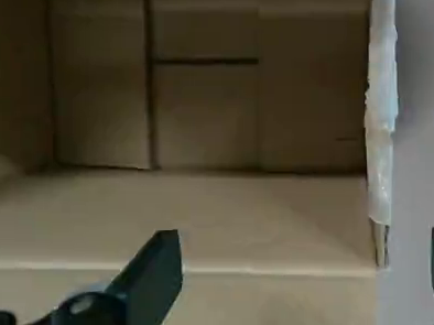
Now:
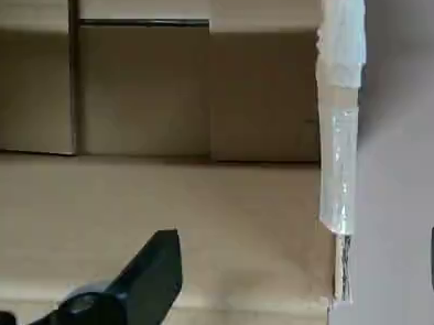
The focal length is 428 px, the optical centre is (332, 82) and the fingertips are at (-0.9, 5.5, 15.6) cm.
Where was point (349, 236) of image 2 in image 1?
[388, 225]
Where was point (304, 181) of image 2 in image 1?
[341, 188]
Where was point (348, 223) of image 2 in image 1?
[388, 216]
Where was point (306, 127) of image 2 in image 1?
[338, 143]
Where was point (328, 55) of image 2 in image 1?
[373, 110]
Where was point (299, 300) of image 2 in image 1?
[347, 268]
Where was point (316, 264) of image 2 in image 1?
[360, 242]
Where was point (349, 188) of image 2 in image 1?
[388, 194]
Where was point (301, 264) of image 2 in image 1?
[346, 244]
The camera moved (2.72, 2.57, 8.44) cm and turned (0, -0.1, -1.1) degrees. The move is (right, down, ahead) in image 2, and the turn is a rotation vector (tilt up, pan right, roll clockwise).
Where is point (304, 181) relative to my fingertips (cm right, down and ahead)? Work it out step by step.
In image 1: (341, 188)
Lens distortion: small
Corrected for the turn = (341, 188) rotated by (0, 0.1, 1.1) degrees = (340, 188)
Parallax in x = 340 - 304 = 36 px
Pixels from centre = 340 - 332 = 8 px
Depth = (focal length * move right - pixels from centre * move ahead) / parallax = (428 * 2.72 - 8 * 8.44) / 36 = (1164.16 - 67.52) / 36 = 1096.64 / 36 = 30.5 cm
Right of the camera = (x - centre x) * depth / focal length = (304 - 332) * 30.5 / 428 = -2.0 cm
Down from the camera = (y - centre y) * depth / focal length = (181 - 82) * 30.5 / 428 = 7.1 cm
Offset = (right, down, depth) - fingertips = (-2.0, 7.1, 30.5) - (-0.9, 5.5, 15.6) = (-1.1, 1.6, 14.9) cm
Would the fingertips close on that exact spot? no
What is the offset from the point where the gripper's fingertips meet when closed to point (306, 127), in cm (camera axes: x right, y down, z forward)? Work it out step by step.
In image 1: (338, 143)
Lens distortion: small
Corrected for the turn = (338, 143) rotated by (0, 0.1, 1.1) degrees = (338, 143)
Parallax in x = 338 - 306 = 32 px
Pixels from centre = 338 - 332 = 6 px
Depth = (focal length * move right - pixels from centre * move ahead) / parallax = (428 * 2.72 - 6 * 8.44) / 32 = (1164.16 - 50.64) / 32 = 1113.52 / 32 = 34.8 cm
Right of the camera = (x - centre x) * depth / focal length = (306 - 332) * 34.8 / 428 = -2.1 cm
Down from the camera = (y - centre y) * depth / focal length = (127 - 82) * 34.8 / 428 = 3.7 cm
Offset = (right, down, depth) - fingertips = (-2.1, 3.7, 34.8) - (-0.9, 5.5, 15.6) = (-1.2, -1.8, 19.2) cm
Would the fingertips close on that exact spot? no
